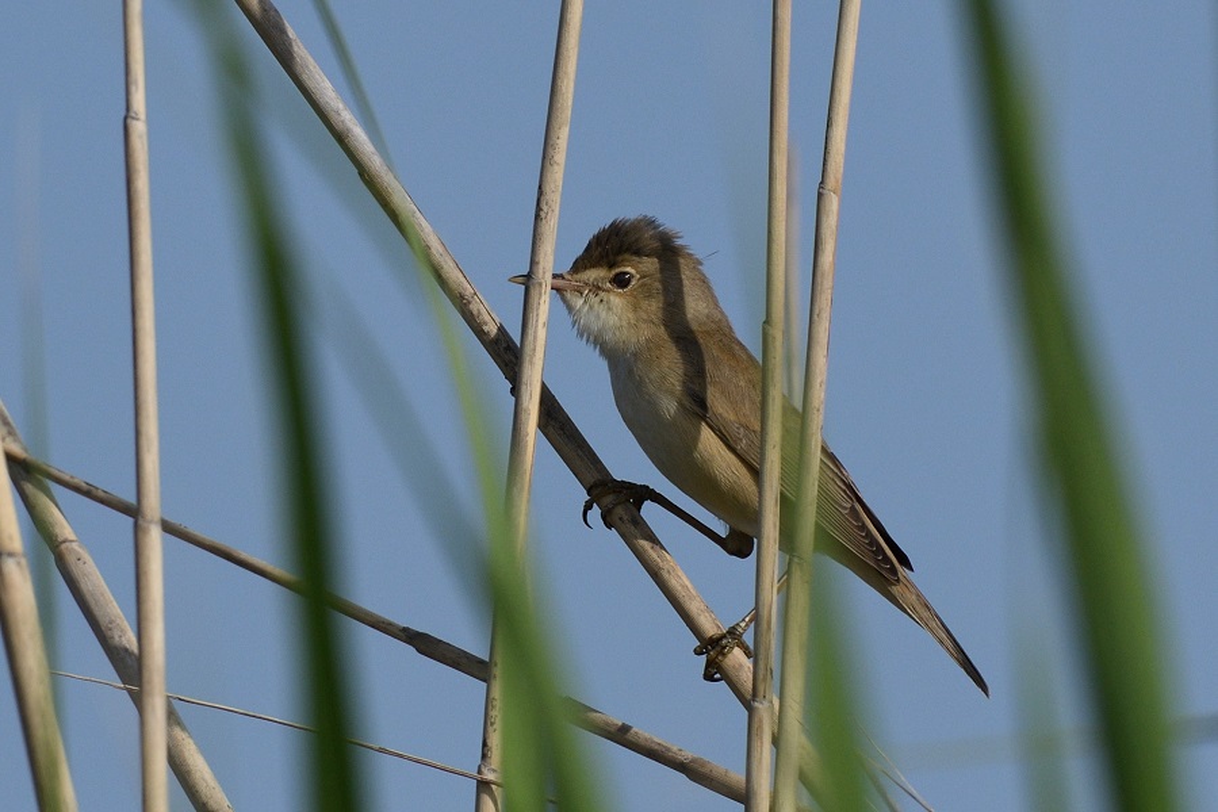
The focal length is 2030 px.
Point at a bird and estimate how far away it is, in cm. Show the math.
Position in the image: (719, 406)
Opposite edges: (585, 248), (987, 694)
Apparent size = √((987 − 585)² + (694 − 248)²) = 600 px
Physical size ≈ 12.2 cm
Distance = focal length × physical size ÷ apparent size = 2030 × 12.2 ÷ 600 = 41.3 cm
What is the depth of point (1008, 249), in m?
0.210
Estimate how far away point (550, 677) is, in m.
0.223
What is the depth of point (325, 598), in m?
0.214
